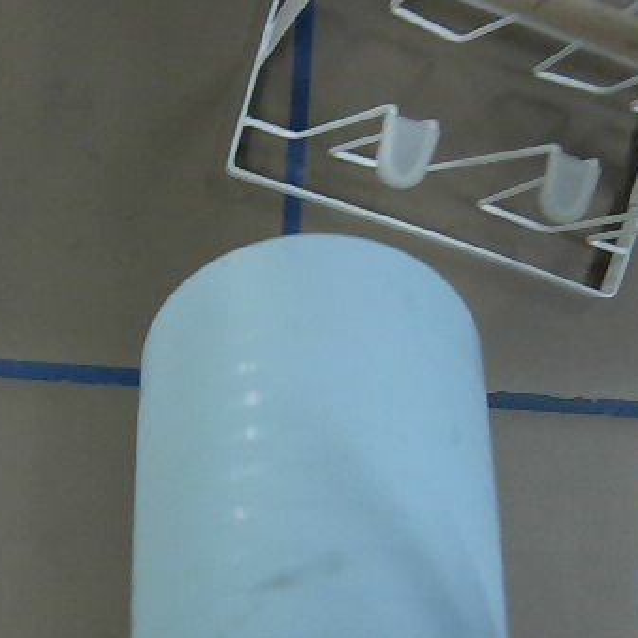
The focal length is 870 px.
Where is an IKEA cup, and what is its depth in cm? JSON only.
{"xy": [309, 541], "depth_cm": 12.8}
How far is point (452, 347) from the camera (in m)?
0.16
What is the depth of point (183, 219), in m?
0.46
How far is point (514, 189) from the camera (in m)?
0.49
